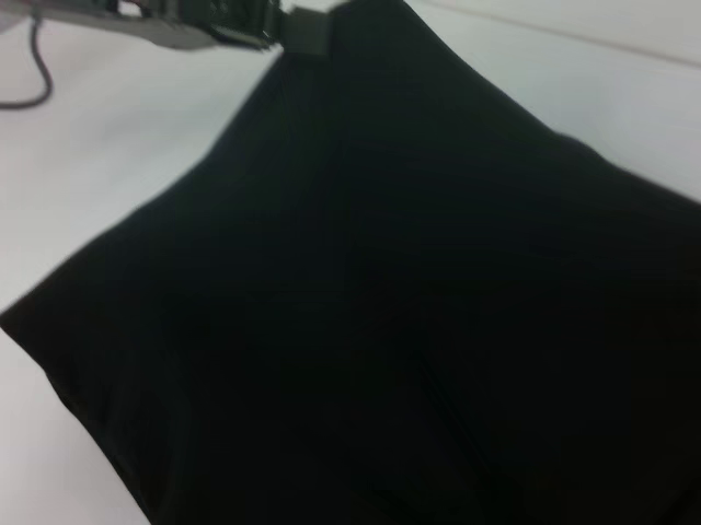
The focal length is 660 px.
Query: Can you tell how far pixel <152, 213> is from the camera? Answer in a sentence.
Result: It's 35 cm away.
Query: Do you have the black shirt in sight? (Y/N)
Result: Y
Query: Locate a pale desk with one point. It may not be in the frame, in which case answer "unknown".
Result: <121, 143>
